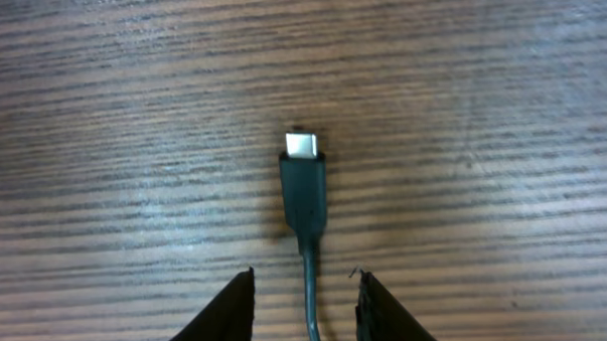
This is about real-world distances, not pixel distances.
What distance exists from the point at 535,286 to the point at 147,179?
0.133m

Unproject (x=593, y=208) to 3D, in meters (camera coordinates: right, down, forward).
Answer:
(0.086, 0.011, 0.095)

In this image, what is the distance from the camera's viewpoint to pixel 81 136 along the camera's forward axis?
0.090 meters

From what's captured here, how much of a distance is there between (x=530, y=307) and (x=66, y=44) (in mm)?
166

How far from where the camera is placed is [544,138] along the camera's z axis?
0.279 feet

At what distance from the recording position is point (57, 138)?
0.091 m

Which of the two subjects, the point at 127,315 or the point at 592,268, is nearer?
the point at 592,268

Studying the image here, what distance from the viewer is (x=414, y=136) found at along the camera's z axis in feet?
0.283

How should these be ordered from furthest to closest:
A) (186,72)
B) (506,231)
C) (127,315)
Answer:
(127,315), (506,231), (186,72)

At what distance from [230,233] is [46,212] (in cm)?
5.9

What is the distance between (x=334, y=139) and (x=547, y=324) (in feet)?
0.369

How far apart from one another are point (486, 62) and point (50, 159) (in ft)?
0.394

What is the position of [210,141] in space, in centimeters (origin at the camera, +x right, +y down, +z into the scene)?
(-2.5, -0.8, 8.9)

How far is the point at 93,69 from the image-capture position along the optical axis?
0.081m

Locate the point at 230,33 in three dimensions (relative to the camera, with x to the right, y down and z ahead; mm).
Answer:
(-17, -32, 75)

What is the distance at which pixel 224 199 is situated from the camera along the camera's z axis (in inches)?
3.88

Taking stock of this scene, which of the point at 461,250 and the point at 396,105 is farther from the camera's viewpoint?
the point at 461,250

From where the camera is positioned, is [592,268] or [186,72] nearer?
[186,72]

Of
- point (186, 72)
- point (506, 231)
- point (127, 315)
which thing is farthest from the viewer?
point (127, 315)

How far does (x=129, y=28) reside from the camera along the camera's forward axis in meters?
0.076

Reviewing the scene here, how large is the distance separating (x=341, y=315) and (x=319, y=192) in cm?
6.0

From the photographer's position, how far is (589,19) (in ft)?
0.232

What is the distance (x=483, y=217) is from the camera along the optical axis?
3.87 inches
